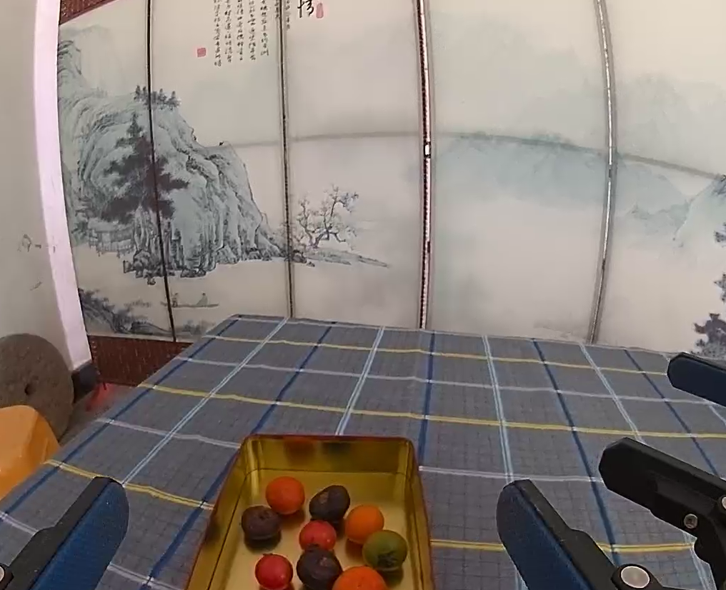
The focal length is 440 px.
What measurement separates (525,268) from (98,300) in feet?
5.29

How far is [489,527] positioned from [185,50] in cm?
158.5

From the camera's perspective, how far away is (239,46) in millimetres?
1257

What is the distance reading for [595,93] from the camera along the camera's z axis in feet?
3.15

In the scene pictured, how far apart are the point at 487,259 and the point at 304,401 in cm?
72.2

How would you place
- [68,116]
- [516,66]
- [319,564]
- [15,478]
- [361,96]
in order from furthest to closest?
1. [68,116]
2. [361,96]
3. [516,66]
4. [15,478]
5. [319,564]

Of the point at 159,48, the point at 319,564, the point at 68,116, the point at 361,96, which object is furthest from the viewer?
the point at 68,116

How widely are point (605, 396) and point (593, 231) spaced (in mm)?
600

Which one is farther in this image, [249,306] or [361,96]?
[249,306]

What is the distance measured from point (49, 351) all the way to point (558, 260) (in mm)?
1848

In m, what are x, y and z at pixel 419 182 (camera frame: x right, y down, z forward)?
(0.151, -0.298, 1.131)

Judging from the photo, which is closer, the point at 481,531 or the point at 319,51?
the point at 481,531

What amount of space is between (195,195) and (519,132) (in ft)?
3.46

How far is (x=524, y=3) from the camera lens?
92.6 cm

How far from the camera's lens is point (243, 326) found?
0.89 meters

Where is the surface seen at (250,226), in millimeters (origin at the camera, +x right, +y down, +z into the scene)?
(-371, -237, 1432)

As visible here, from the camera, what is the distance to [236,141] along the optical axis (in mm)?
1357

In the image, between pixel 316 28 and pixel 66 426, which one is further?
pixel 66 426

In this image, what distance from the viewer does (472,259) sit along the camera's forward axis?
3.756ft

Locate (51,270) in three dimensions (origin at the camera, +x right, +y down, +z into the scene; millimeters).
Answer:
(-1329, -150, 1557)

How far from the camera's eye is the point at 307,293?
1424 millimetres

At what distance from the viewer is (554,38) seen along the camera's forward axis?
94.0 cm

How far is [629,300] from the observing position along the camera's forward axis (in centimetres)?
106.7
